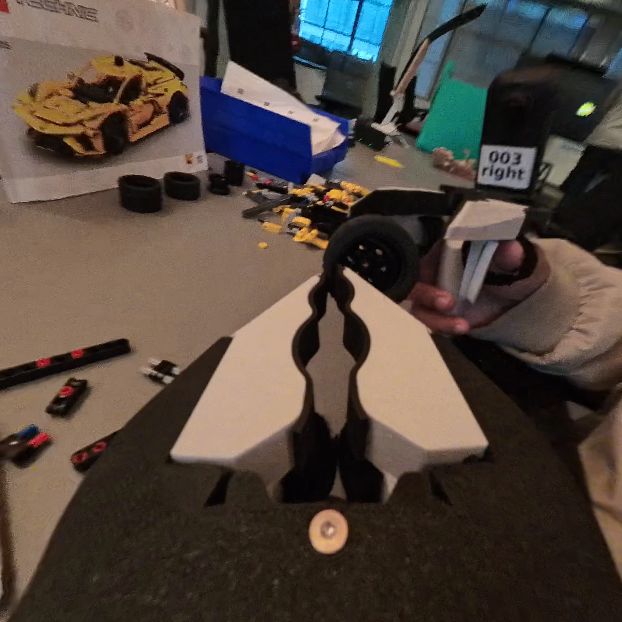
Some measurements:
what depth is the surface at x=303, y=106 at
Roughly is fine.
67 centimeters
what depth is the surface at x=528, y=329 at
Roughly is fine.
26 centimeters
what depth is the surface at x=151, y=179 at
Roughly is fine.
39 centimeters
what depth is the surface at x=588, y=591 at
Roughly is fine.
4 centimeters
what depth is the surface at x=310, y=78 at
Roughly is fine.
489 centimeters
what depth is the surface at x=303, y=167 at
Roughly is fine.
57 centimeters
